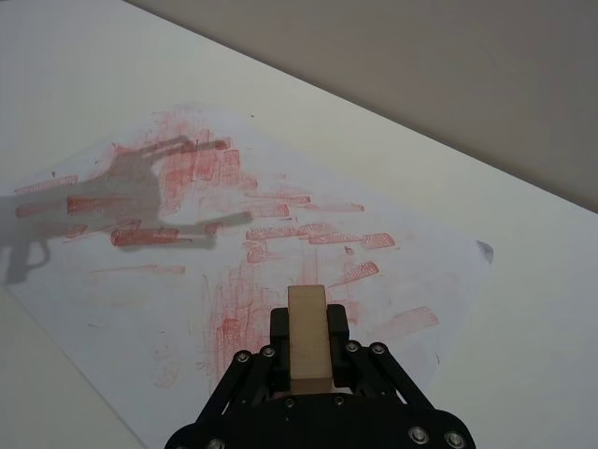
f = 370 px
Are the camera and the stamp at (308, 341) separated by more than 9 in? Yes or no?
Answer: no
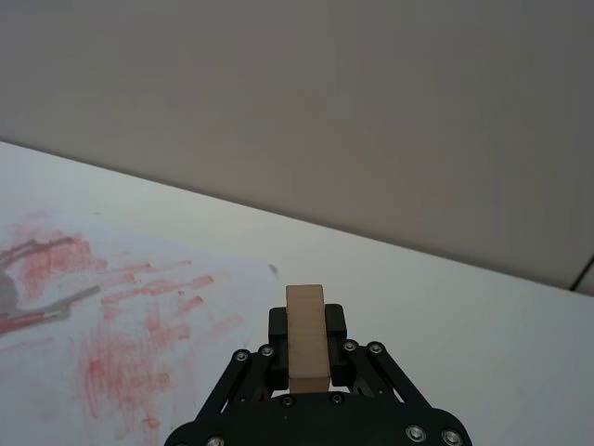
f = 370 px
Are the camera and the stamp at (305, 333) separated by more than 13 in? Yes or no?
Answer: no
